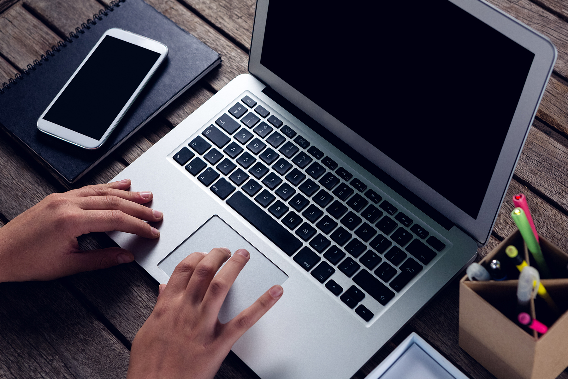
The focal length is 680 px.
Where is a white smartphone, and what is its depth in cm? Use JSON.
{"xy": [97, 98], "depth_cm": 73.9}
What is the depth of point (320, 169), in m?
0.685
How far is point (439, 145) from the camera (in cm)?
60.5
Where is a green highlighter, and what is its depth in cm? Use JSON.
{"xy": [530, 241], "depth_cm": 52.2}
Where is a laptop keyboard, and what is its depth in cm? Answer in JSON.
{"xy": [309, 204], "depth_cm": 66.6}
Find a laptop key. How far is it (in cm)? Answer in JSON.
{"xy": [264, 223], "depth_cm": 66.4}
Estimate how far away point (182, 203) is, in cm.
68.3
